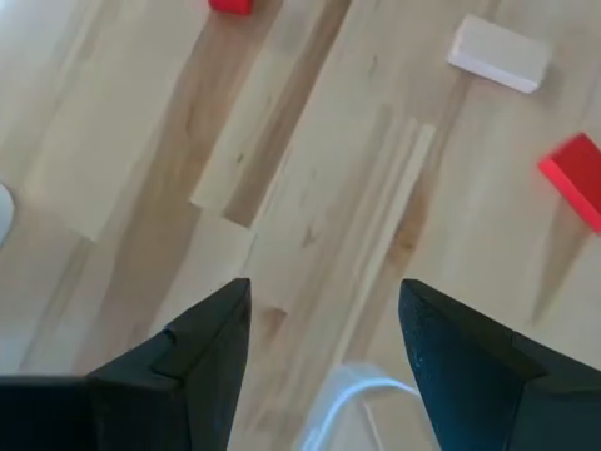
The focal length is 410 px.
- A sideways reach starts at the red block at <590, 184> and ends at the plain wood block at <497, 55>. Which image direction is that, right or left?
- left
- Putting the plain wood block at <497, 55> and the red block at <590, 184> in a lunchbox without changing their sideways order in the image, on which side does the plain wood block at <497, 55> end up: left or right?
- left
